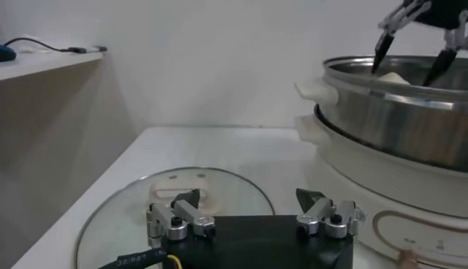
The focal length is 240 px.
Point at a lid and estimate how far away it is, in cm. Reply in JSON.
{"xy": [112, 235], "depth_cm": 33.5}
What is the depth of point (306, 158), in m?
0.53
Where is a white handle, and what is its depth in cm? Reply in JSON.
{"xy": [322, 93], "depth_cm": 30.3}
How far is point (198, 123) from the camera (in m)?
0.68
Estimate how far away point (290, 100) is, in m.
0.65
